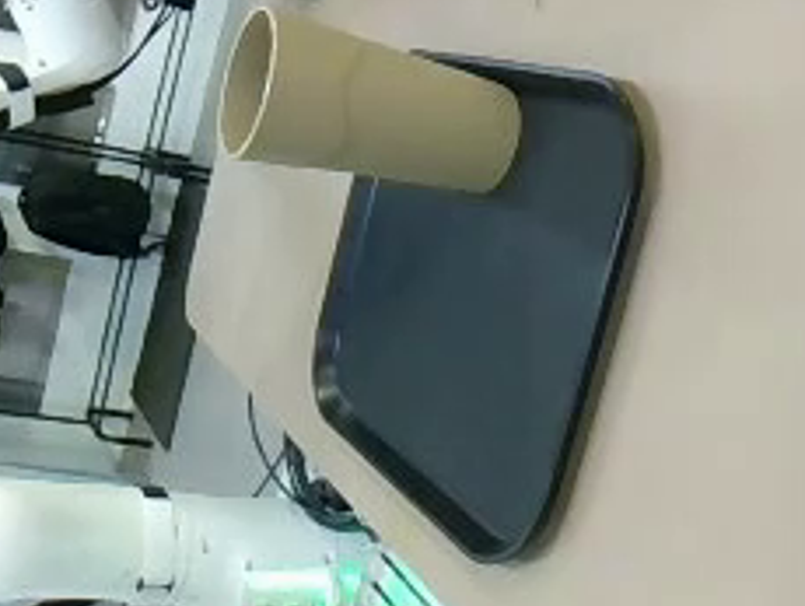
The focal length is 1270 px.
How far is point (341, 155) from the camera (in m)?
0.686
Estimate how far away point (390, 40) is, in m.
0.921
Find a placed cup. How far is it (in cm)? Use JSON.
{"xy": [330, 99], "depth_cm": 66.0}
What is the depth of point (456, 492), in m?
0.728
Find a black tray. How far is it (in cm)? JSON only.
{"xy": [470, 303], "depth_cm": 74.5}
